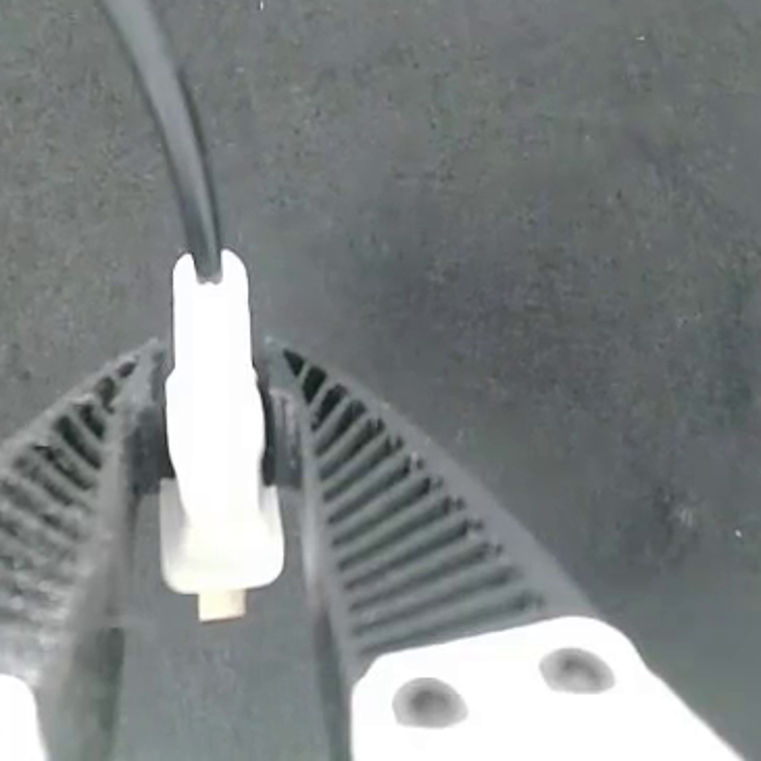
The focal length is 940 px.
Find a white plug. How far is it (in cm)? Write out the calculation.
Position in the image: (222, 536)
Edge pixels: (222, 261), (222, 616)
Size in the image = 616 - 261 = 355 px
True size ≈ 4.8 cm
Depth = focal length · true size / size in the image = 940 · 4.8 / 355 = 12.7 cm
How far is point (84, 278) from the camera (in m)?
0.209
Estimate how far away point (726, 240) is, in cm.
23.2
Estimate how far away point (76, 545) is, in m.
0.095
